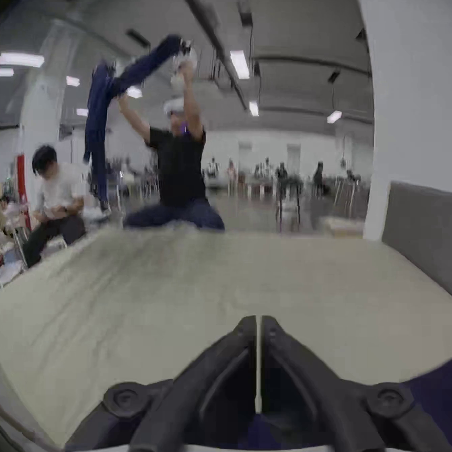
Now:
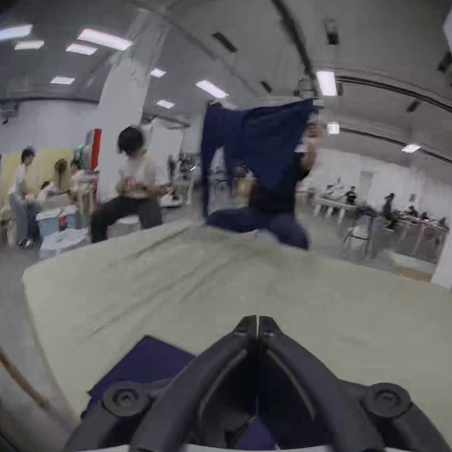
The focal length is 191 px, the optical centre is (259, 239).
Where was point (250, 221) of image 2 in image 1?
[165, 214]
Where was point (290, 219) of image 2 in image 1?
[205, 203]
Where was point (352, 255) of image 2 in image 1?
[283, 228]
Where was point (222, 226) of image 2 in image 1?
[139, 224]
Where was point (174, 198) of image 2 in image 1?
[103, 210]
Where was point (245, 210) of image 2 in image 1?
[159, 203]
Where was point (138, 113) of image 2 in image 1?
[56, 128]
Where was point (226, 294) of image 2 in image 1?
[129, 286]
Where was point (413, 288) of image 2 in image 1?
[334, 244]
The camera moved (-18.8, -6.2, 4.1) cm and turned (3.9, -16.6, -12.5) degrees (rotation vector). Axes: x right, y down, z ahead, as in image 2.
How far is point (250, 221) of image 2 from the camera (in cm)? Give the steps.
In image 1: (165, 214)
Lens distortion: too large to triangulate
Depth by eye ≈ 139.9 cm
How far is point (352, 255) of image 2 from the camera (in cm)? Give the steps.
In image 1: (283, 228)
Lens distortion: too large to triangulate
Depth by eye ≈ 294.6 cm
